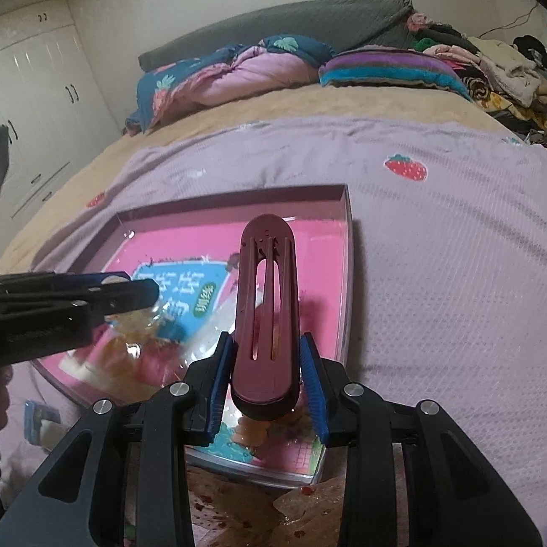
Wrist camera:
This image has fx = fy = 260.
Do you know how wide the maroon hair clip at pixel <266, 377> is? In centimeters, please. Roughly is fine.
Around 3 centimeters across.
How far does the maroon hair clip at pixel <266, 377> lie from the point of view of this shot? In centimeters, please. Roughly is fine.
Its depth is about 10 centimeters.
